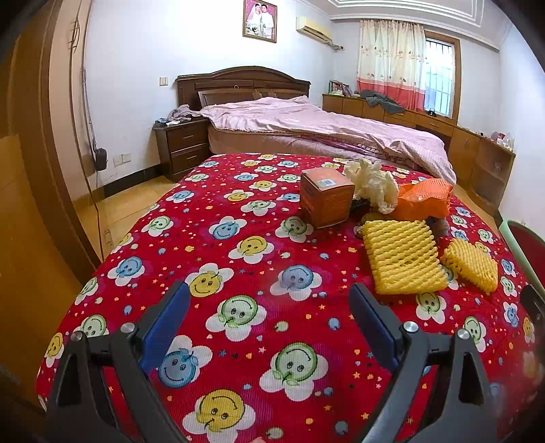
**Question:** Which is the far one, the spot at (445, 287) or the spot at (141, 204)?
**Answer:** The spot at (141, 204)

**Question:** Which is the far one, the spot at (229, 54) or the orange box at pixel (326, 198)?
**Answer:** The spot at (229, 54)

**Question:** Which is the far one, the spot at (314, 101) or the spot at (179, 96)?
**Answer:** The spot at (314, 101)

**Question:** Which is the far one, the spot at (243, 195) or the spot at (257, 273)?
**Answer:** The spot at (243, 195)

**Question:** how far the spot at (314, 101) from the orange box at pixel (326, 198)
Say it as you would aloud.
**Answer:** Three hundred fifty-nine centimetres

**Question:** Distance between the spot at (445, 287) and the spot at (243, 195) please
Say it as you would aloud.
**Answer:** Twenty-seven centimetres

